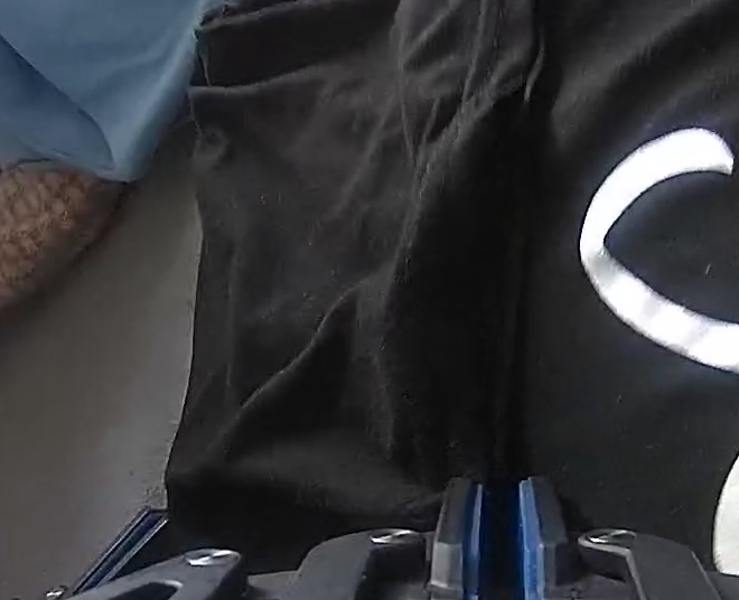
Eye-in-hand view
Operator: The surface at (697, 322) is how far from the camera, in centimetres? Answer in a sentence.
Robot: The camera sees the surface at (697, 322) at a depth of 14.9 centimetres.
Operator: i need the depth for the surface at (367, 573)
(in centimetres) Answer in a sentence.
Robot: From the viewpoint of this photo, the surface at (367, 573) is 9.2 centimetres away.
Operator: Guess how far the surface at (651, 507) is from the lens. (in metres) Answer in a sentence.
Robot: The distance between the lens and the surface at (651, 507) is 0.146 metres.
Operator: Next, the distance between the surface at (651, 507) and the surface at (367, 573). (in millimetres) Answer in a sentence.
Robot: The distance of the surface at (651, 507) from the surface at (367, 573) is about 75 millimetres.
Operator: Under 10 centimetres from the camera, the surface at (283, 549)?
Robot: no
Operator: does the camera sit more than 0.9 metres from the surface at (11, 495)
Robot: no
